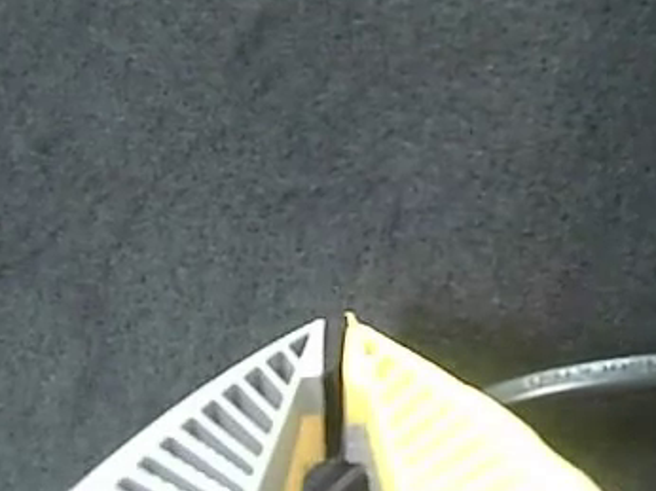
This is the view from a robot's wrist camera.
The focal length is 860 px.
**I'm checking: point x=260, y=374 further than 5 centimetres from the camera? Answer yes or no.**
yes

